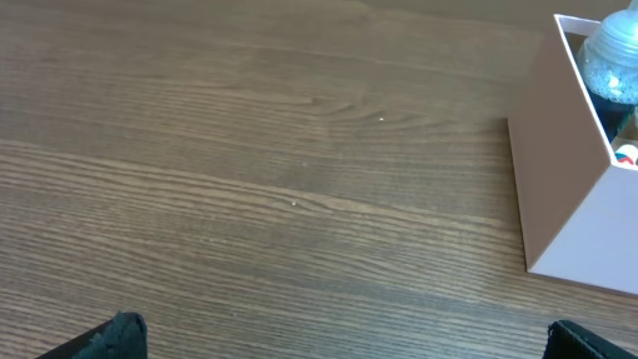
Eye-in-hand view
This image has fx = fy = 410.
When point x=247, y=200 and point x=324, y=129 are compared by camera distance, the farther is point x=324, y=129.
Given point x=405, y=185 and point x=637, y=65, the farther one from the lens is point x=405, y=185.
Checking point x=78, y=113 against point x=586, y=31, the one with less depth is point x=586, y=31.
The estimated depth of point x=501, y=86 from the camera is forty-three centimetres.
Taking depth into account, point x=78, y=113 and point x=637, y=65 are forty-three centimetres apart.
